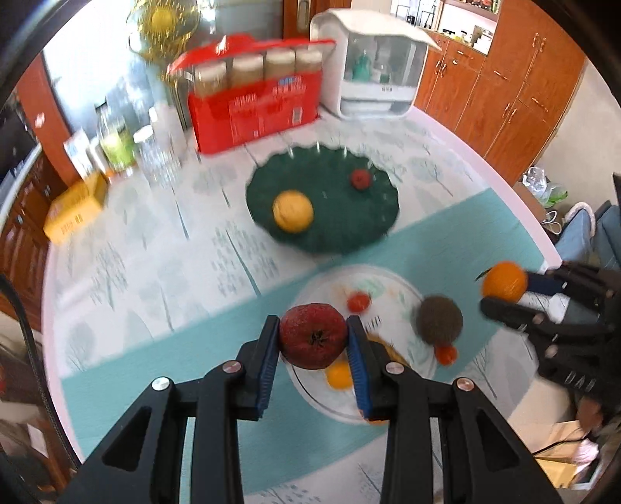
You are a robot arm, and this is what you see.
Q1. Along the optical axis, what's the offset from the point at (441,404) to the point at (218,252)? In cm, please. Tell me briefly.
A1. by 26.1 centimetres

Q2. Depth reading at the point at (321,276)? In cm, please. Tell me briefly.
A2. About 31.4 centimetres from the camera.

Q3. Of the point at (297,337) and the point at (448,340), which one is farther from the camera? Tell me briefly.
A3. It would be the point at (448,340).

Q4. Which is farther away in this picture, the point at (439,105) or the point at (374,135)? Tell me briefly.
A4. Probably the point at (439,105).

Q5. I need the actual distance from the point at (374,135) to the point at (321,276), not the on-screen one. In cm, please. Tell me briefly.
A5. Close to 39.4 centimetres.

